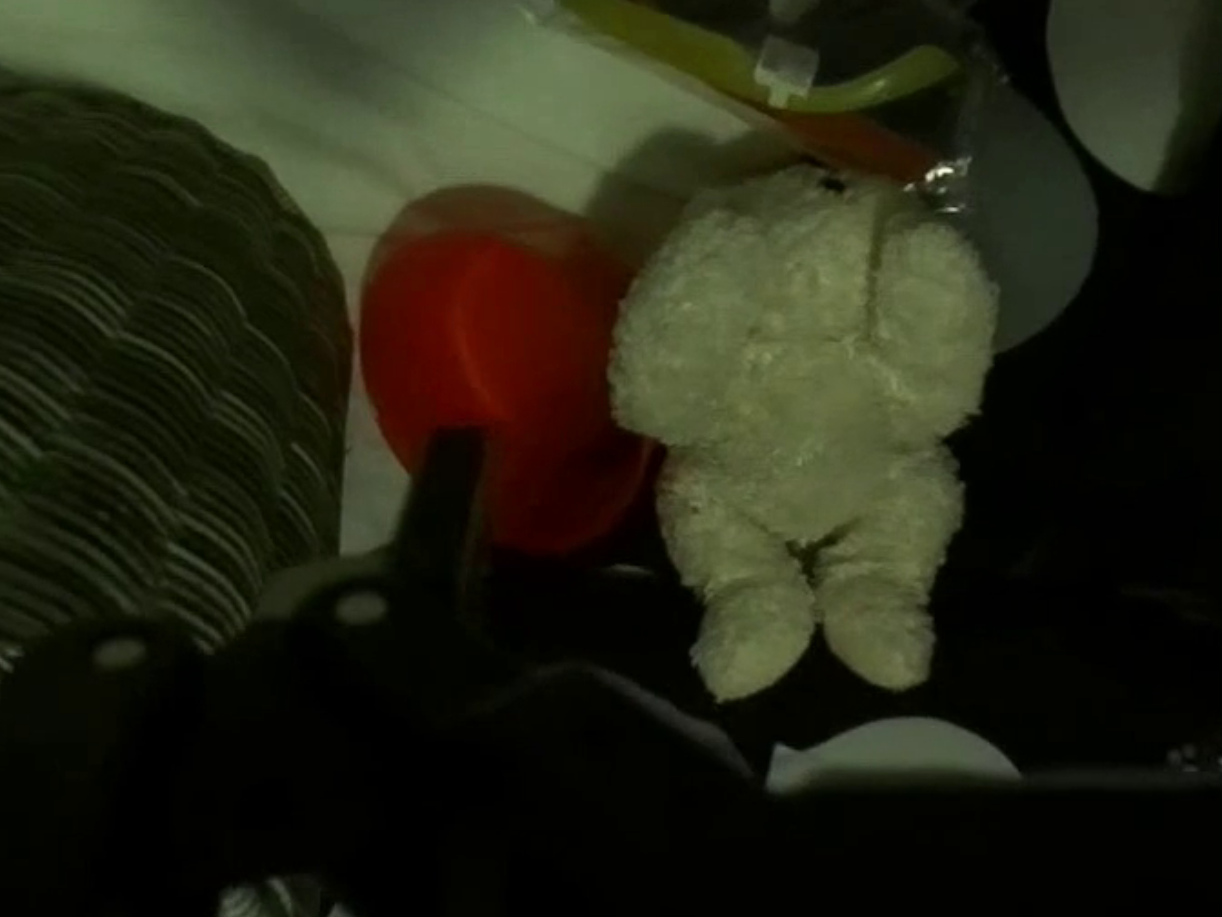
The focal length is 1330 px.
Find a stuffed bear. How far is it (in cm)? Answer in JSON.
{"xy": [811, 393], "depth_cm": 41.1}
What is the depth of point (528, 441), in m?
0.504
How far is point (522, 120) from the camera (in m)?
0.461
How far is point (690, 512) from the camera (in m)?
0.454
